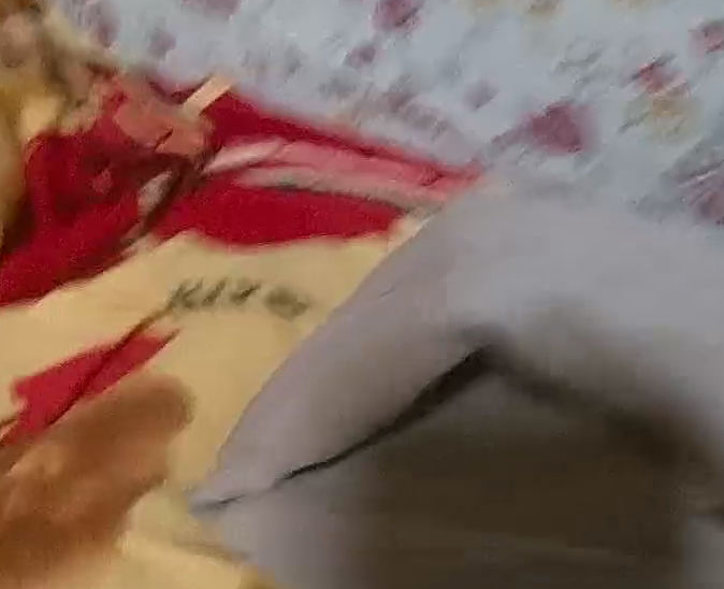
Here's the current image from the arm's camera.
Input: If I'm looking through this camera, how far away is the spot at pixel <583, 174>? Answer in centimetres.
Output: I'd say 29.0 cm.
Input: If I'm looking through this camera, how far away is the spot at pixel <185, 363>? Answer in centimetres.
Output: I'd say 20.3 cm.
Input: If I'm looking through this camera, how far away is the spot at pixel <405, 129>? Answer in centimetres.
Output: I'd say 31.5 cm.
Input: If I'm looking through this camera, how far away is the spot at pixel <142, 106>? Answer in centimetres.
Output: I'd say 32.6 cm.
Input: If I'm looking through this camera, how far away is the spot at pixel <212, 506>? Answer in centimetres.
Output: I'd say 16.0 cm.
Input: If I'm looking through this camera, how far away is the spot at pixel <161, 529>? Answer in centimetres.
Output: I'd say 15.3 cm.
